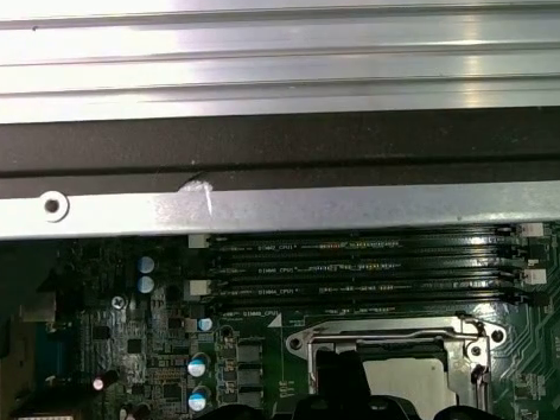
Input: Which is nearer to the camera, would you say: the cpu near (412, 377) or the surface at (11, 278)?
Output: The surface at (11, 278)
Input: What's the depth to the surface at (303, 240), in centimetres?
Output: 22.0 centimeters
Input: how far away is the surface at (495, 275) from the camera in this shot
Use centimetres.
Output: 21.2 centimeters
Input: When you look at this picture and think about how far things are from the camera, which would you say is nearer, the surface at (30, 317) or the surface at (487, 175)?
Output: The surface at (487, 175)
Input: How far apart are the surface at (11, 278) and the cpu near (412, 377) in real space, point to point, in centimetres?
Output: 16.3 centimeters
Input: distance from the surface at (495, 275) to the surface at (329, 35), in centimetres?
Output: 14.8 centimeters
